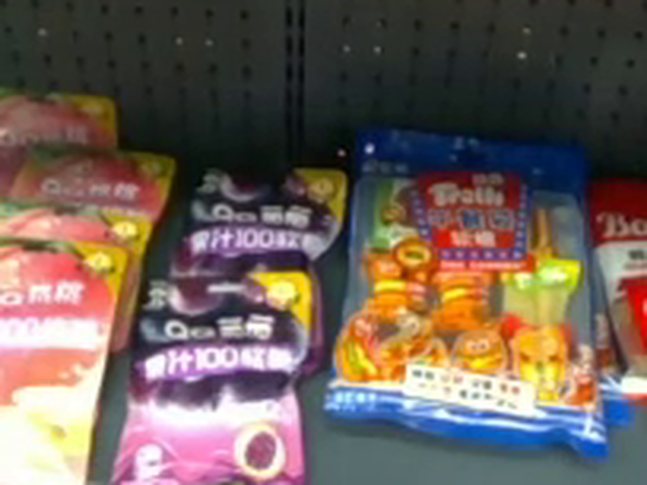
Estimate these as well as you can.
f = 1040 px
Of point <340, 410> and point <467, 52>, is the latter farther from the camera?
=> yes
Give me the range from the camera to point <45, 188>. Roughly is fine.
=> 73 centimeters
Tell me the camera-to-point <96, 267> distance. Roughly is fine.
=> 65 centimeters
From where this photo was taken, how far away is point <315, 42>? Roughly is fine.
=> 70 centimeters
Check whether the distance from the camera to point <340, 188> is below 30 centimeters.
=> no
